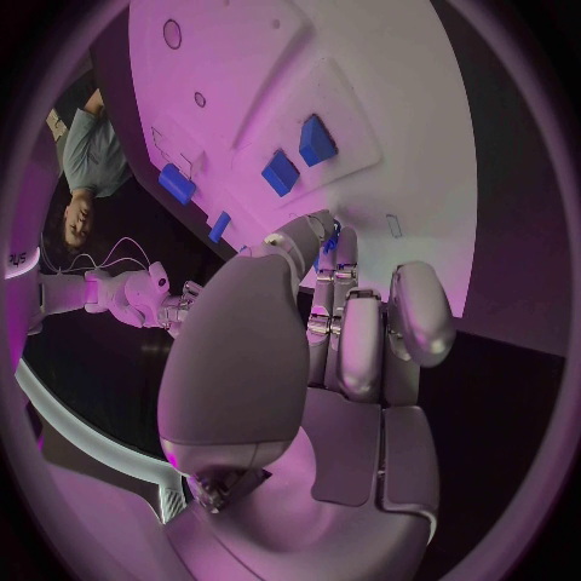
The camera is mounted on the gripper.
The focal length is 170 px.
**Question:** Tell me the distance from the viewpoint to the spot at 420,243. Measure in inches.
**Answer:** Roughly 4 in

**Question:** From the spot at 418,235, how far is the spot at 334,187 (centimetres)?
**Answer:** Roughly 7 cm

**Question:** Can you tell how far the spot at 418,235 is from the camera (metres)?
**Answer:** Roughly 0.10 m

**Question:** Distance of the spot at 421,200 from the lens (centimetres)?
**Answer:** Roughly 8 cm

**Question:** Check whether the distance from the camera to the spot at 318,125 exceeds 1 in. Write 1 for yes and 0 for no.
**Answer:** 1

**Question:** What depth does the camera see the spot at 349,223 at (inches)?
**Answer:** Roughly 5 in

